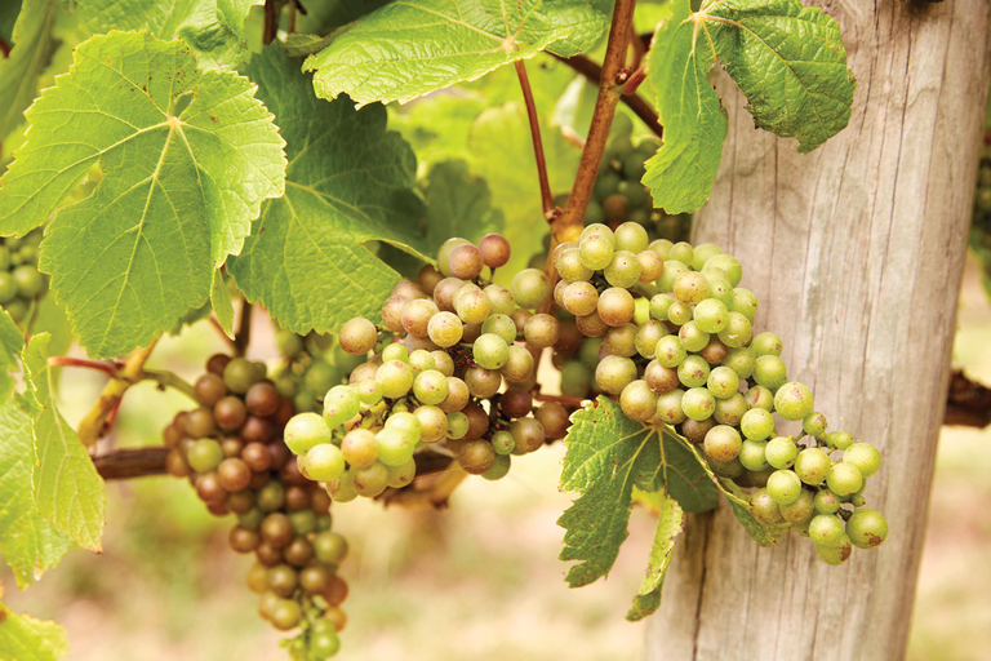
(1) From the camera, how far is point 332,292? In centimeters, please.
Solution: Point 332,292 sits about 36.1 cm away.
(2) From this vantage point, how far off is the bunch of green grapes at 716,380? In centimeters, please.
Solution: Depth: 31.7 cm.
(3) Give the depth of point 741,239 relative to the camera. In centimeters, please.
Solution: Looks like 37.2 cm.
